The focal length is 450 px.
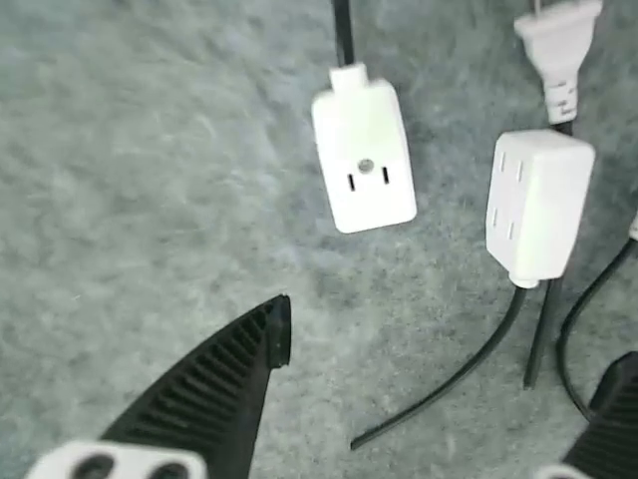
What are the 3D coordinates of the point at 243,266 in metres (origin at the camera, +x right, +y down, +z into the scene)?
(-0.037, 0.012, 0.198)

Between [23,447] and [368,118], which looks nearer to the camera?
[368,118]

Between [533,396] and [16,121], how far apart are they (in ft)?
0.846

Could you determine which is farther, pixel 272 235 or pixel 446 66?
pixel 272 235

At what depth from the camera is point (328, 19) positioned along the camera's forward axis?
160 mm

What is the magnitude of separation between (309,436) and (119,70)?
0.191m

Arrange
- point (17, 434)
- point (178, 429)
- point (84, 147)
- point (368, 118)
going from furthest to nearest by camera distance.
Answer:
point (17, 434) → point (84, 147) → point (368, 118) → point (178, 429)

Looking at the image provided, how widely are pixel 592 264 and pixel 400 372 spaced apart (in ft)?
0.320

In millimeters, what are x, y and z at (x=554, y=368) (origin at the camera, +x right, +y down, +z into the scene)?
(107, 61, 213)

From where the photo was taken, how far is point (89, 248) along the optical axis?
196 mm

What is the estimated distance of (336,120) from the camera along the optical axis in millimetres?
155

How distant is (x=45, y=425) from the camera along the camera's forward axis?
237 millimetres

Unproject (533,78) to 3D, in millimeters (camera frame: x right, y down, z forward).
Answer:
(75, -59, 166)

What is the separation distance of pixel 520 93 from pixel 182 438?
158mm

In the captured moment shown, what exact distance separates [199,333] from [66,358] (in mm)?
69

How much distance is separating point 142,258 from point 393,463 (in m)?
0.166

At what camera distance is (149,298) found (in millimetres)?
205

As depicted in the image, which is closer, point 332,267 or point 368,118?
point 368,118

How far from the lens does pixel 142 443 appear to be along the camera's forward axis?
7.7cm

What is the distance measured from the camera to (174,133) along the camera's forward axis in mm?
177

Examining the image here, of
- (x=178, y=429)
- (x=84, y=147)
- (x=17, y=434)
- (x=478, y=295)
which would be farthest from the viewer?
(x=17, y=434)

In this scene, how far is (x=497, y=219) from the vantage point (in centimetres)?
17.2

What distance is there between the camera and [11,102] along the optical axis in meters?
0.174
